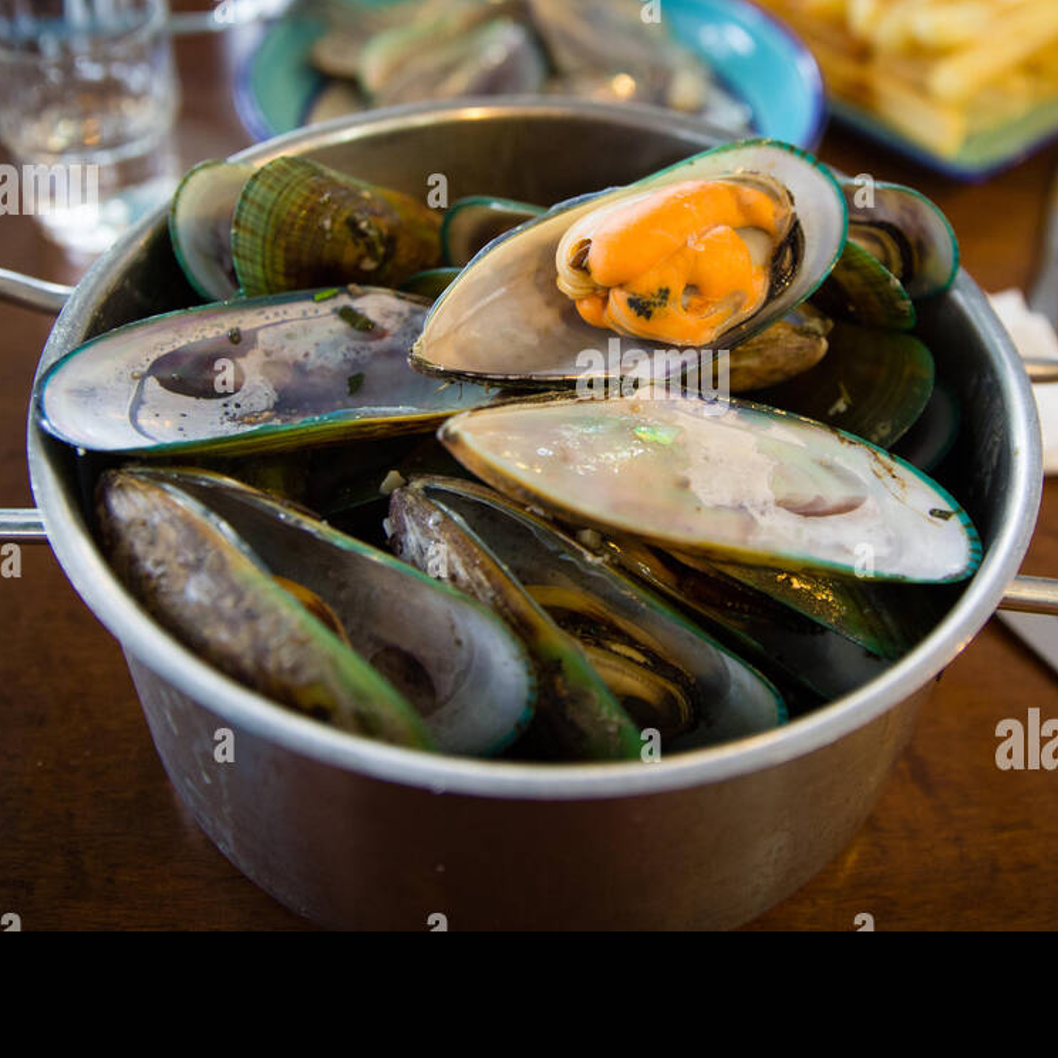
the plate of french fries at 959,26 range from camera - 44.3 cm
